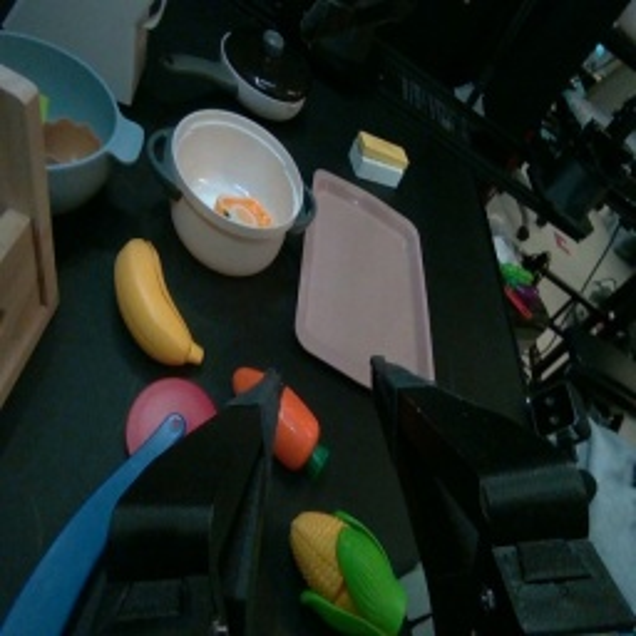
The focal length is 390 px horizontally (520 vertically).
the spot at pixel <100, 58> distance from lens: 340 mm
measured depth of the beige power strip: can't see any beige power strip
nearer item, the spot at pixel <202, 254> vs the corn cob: the corn cob
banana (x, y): <155, 299>
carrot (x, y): <289, 418>
